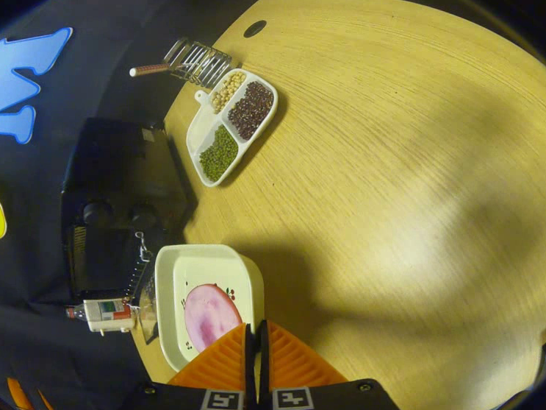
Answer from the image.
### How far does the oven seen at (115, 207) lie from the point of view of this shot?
about 249 mm

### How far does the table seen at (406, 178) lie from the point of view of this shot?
about 140 mm

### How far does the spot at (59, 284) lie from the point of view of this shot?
about 555 mm

